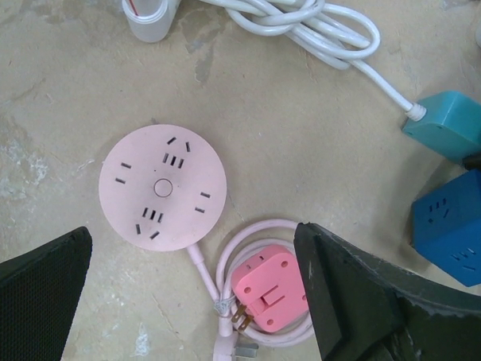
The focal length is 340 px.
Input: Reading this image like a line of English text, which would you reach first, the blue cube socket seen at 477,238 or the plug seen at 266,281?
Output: The plug
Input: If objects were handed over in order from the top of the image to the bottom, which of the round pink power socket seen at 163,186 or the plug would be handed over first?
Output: The round pink power socket
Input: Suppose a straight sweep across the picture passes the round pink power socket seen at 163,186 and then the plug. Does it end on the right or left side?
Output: Right
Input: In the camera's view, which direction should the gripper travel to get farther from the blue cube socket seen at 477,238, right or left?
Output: Left
